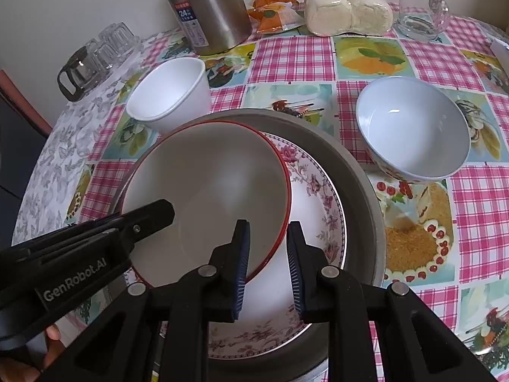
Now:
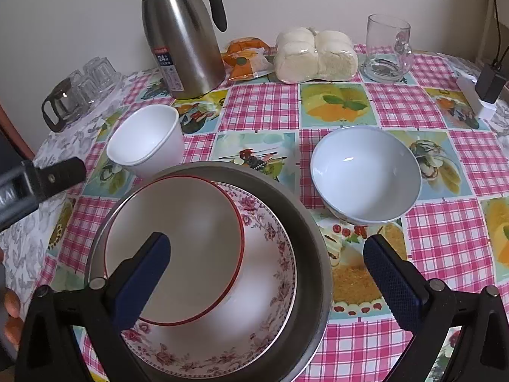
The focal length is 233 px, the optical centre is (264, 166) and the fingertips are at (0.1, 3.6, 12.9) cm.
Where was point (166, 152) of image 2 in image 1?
[192, 105]
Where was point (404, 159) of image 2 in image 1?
[449, 114]
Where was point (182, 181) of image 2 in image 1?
[214, 127]
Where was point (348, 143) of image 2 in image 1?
[392, 94]
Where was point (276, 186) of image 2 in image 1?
[320, 134]
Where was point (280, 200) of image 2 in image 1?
[324, 149]
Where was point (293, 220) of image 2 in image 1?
[341, 172]
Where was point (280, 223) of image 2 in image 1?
[327, 175]
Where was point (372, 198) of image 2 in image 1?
[420, 153]
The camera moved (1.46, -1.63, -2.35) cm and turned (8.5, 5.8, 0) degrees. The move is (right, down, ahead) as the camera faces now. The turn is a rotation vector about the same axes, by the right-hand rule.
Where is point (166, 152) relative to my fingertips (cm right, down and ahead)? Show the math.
Same point in image 1: (192, 105)
Lens distortion: too large to triangulate
Estimated depth ≈ 28.0 cm
Right of the camera ≈ -12.6 cm
Down from the camera ≈ -1.8 cm
Offset = (right, down, depth) − fingertips = (-12.6, -1.8, 28.0) − (0.1, 3.6, 12.9) = (-12.7, -5.4, 15.1) cm
Is that point where the fingertips would close? no
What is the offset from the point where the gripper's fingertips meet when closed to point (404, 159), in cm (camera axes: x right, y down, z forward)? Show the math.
Same point in image 1: (449, 114)
Lens distortion: too large to triangulate
Estimated depth ≈ 21.6 cm
Right of the camera ≈ 14.8 cm
Down from the camera ≈ -0.7 cm
Offset = (right, down, depth) − fingertips = (14.8, -0.7, 21.6) − (0.1, 3.6, 12.9) = (14.7, -4.3, 8.7) cm
Is that point where the fingertips would close? no
